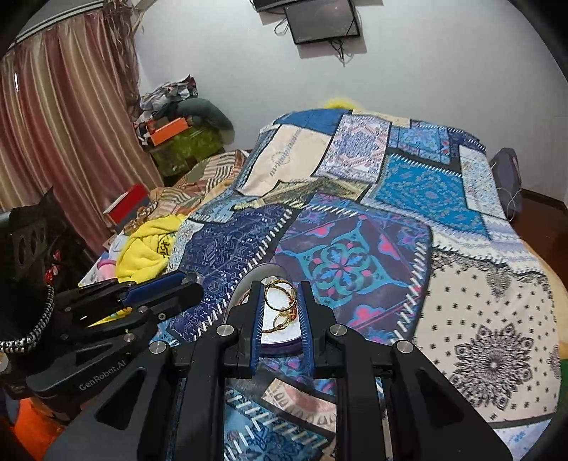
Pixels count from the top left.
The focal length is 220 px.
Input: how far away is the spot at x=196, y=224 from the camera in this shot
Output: 0.460 m
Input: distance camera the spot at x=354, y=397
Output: 0.046 m
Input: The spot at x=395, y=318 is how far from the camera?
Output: 0.195 m
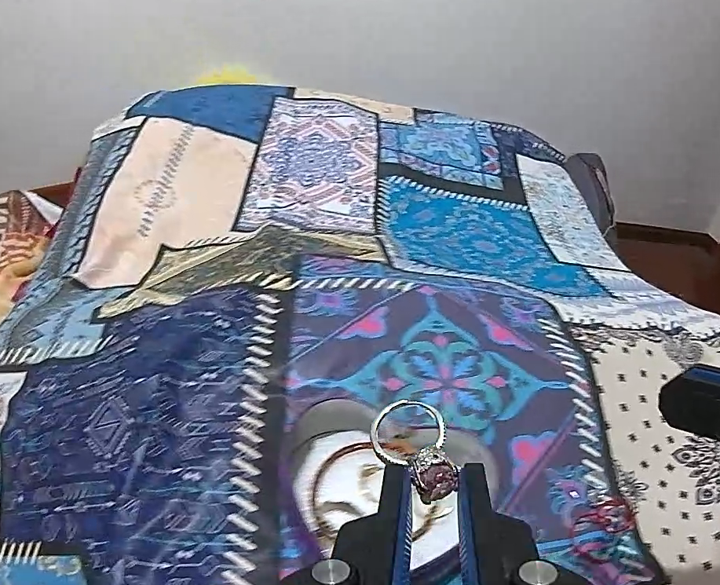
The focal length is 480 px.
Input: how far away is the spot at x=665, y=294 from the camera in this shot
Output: 0.490 m
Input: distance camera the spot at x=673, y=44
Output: 1.334 m
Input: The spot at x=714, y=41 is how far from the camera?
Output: 1.315 m
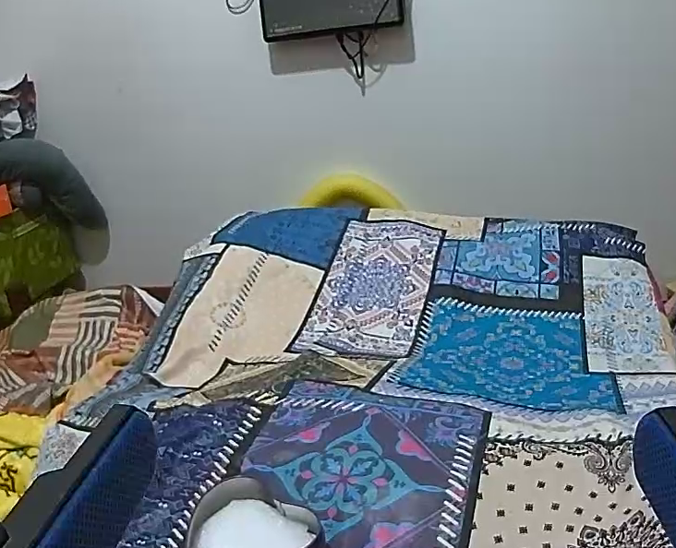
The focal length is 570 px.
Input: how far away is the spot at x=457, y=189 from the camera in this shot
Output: 1.628 m
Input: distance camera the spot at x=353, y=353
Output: 0.737 m
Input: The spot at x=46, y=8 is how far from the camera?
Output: 1.655 m
